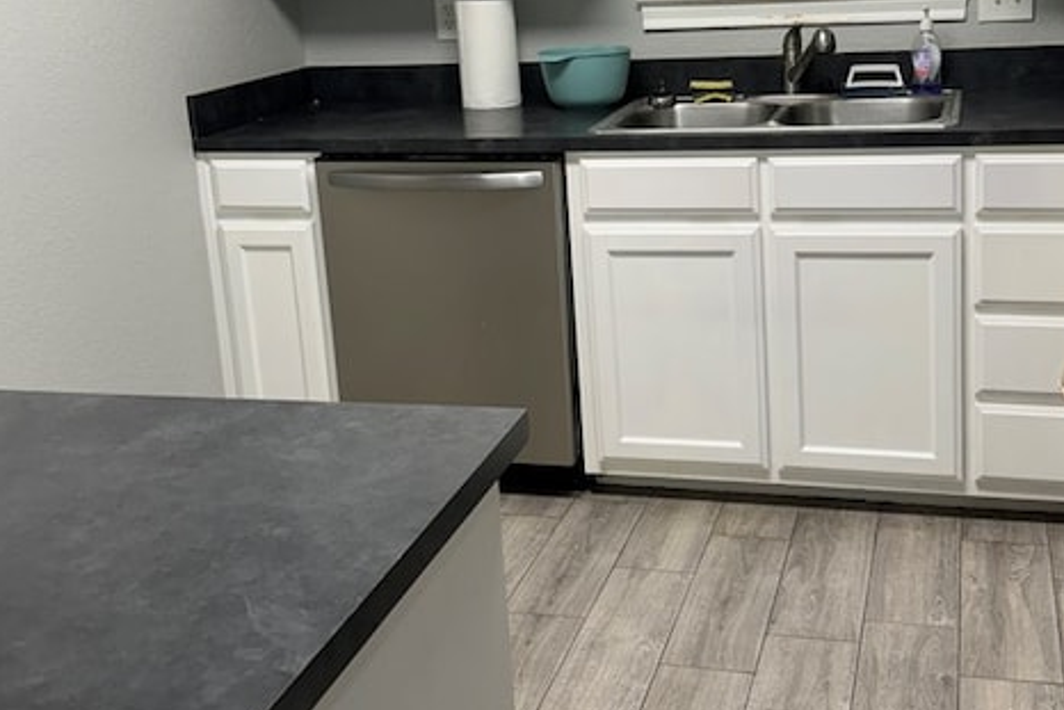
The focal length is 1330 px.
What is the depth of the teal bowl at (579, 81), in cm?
333.0
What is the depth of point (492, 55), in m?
3.379
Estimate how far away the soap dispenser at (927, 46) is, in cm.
318.4
